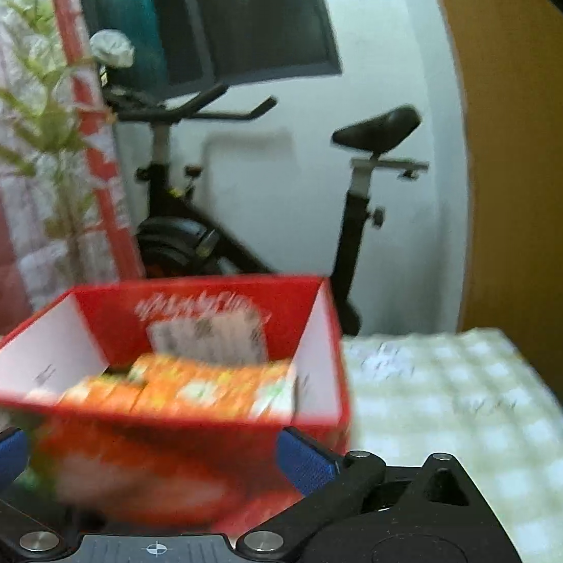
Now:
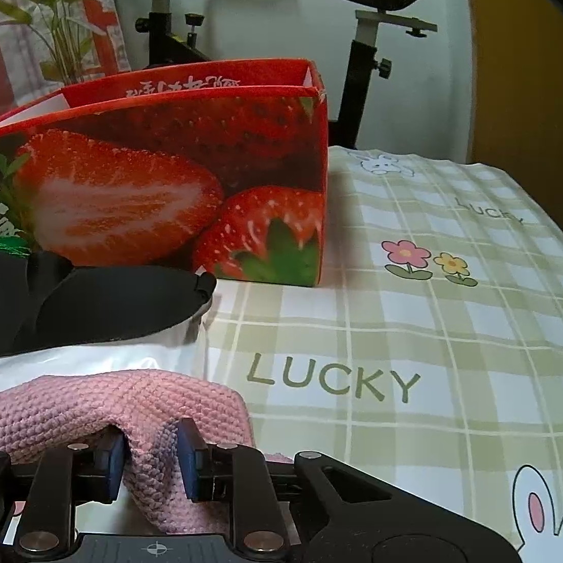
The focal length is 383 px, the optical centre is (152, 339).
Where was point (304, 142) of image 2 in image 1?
hidden
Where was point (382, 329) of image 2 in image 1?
out of view
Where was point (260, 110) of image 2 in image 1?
hidden
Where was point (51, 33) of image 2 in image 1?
[54, 188]
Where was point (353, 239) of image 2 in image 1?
hidden
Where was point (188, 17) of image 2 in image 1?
[187, 170]
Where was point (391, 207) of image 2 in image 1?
[391, 431]
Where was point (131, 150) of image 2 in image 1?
[159, 455]
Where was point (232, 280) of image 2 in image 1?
hidden
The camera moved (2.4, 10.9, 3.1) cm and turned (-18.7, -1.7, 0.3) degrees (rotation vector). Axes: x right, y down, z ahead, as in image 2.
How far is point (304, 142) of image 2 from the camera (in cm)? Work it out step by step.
In image 1: hidden, so can't triangulate
Depth ≈ 17.0 cm
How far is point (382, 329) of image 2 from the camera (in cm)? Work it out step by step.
In image 1: out of view, so can't triangulate
Depth ≈ 19.7 cm
